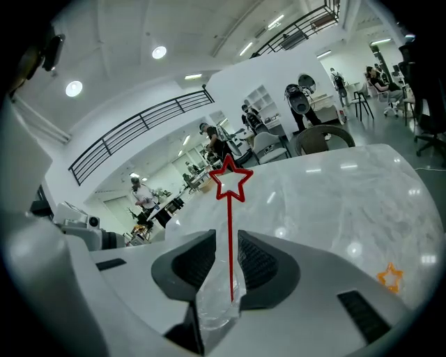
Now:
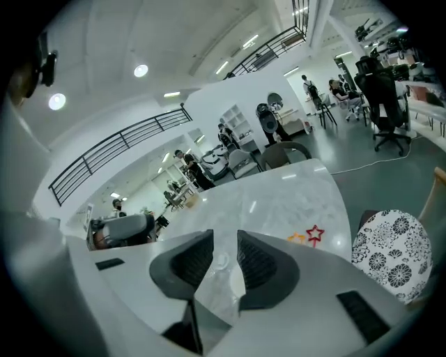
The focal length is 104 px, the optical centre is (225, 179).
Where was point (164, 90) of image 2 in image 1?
[185, 71]
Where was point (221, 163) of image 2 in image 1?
[244, 148]
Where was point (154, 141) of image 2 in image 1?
[174, 123]
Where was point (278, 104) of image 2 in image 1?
[308, 90]
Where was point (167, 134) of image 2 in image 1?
[188, 115]
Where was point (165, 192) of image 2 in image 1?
[184, 175]
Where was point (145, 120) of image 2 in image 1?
[166, 101]
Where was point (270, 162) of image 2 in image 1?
[306, 146]
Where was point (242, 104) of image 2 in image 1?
[270, 85]
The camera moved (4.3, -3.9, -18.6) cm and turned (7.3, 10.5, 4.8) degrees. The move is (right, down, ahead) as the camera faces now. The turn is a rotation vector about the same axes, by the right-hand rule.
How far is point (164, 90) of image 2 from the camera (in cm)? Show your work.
In image 1: (185, 71)
Lens distortion: too large to triangulate
Depth by eye ≈ 359.0 cm
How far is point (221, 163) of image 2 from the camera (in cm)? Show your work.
In image 1: (244, 148)
Lens distortion: small
Without the rotation = (244, 148) rotated by (-7.3, -10.5, -4.8) degrees = (222, 162)
Shift in x = 222 − 221 = 1 px, too small to triangulate
Depth by eye ≈ 412.2 cm
